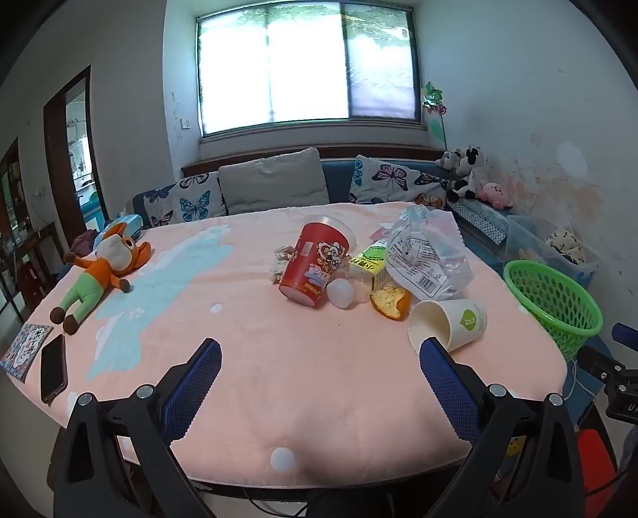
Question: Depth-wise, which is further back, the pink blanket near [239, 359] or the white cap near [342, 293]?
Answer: white cap

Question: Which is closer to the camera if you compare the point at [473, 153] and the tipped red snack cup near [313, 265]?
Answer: tipped red snack cup near [313, 265]

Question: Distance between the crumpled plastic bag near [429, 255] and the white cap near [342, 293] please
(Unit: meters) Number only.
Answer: 0.125

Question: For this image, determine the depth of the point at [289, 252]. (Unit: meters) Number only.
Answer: 0.398

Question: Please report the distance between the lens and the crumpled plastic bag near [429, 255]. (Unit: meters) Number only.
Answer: 0.292

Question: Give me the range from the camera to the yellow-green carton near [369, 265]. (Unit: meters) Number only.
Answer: 0.353

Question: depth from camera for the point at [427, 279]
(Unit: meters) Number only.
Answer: 0.291

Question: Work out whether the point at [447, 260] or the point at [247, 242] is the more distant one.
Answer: point at [247, 242]

